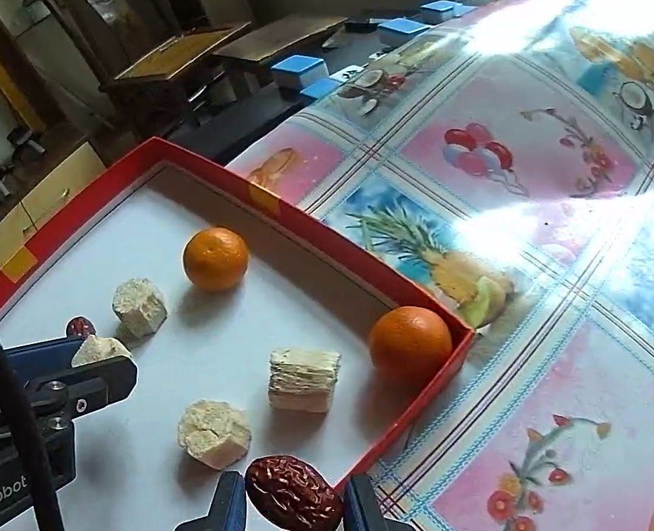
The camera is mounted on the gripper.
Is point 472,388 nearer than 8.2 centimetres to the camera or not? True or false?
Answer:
False
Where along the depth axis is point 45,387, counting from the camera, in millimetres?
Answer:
119 millimetres
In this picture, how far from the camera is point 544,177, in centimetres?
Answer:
25.6 centimetres
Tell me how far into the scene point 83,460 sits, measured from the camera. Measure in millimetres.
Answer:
181 millimetres
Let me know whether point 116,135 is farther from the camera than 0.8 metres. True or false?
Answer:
True
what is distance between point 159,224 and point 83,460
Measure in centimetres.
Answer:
15.9 centimetres
